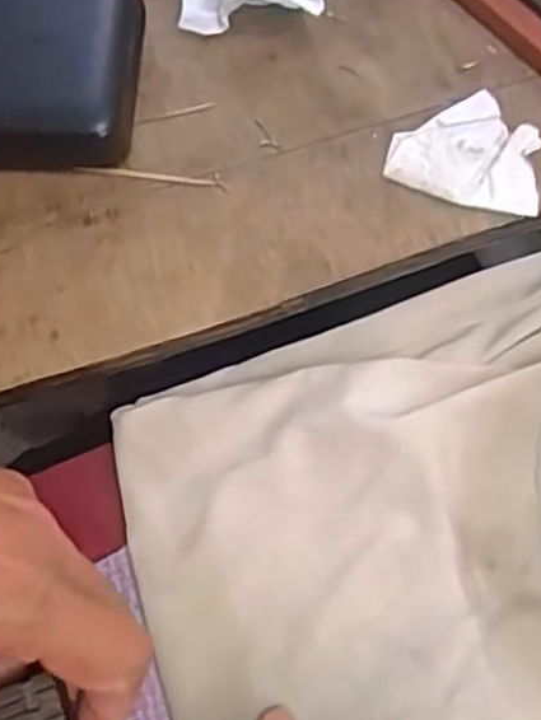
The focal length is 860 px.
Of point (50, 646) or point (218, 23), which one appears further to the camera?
point (218, 23)

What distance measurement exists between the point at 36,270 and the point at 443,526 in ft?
0.526

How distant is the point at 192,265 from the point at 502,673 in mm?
165

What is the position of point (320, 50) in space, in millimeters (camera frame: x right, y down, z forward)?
(19, -117, 315)

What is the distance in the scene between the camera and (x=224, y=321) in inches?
11.30

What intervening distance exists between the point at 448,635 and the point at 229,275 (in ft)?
0.446

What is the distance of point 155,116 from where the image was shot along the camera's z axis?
310mm

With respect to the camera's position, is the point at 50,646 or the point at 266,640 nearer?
the point at 50,646

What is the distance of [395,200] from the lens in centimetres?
29.6

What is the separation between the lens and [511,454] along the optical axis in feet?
0.925

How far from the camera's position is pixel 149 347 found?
0.288 metres

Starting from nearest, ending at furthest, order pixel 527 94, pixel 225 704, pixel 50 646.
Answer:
pixel 50 646 → pixel 225 704 → pixel 527 94

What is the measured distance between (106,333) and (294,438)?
0.071 m

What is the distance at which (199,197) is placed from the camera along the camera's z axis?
0.301 metres

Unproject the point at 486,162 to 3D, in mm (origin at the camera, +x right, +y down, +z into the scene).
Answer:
(75, -69, 289)

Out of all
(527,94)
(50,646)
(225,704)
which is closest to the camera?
(50,646)

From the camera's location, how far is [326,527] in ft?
0.930

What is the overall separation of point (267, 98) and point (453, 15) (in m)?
0.079

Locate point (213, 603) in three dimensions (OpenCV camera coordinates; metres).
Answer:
(-0.018, 0.077, 0.282)

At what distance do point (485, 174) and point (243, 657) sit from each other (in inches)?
6.99

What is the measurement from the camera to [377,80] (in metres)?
0.310

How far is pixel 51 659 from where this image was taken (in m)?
0.233

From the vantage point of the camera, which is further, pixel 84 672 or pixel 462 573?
pixel 462 573
